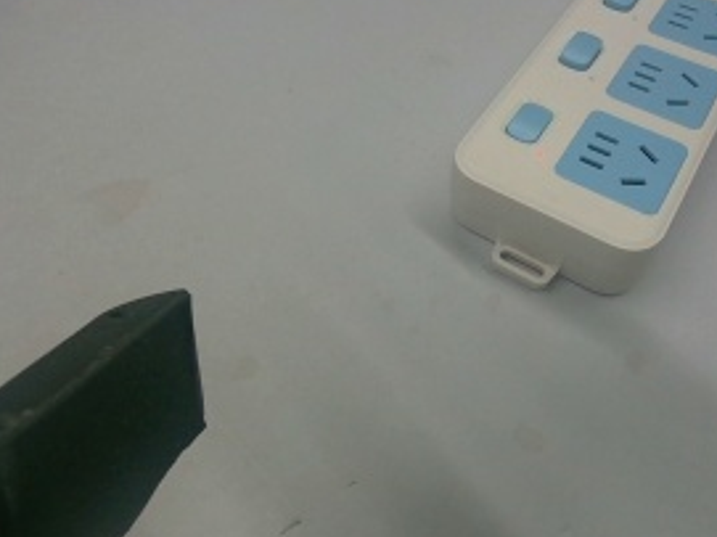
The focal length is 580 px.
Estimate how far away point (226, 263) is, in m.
0.198
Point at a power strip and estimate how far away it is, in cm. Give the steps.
Position in the image: (604, 128)
Edges: (522, 66), (702, 156)
Apparent size = sqrt((702 - 522)**2 + (156 - 66)**2) = 201 px
Actual size ~ 6.9 cm
Depth = focal length * actual size / apparent size = 580 * 6.9 / 201 = 19.9 cm
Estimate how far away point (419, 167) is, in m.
0.221
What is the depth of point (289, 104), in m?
0.239
